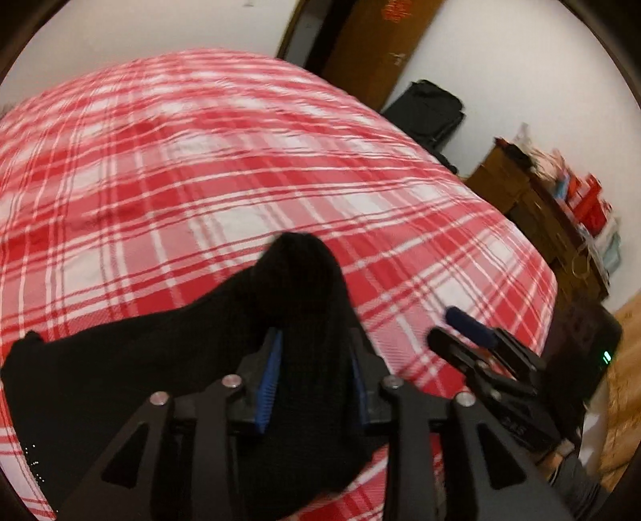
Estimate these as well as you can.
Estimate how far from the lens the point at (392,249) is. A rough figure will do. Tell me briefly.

Approximately 27 cm.

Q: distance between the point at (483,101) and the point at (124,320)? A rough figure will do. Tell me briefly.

Best guess: 238 cm.

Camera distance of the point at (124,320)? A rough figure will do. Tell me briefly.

Estimated at 14 cm.

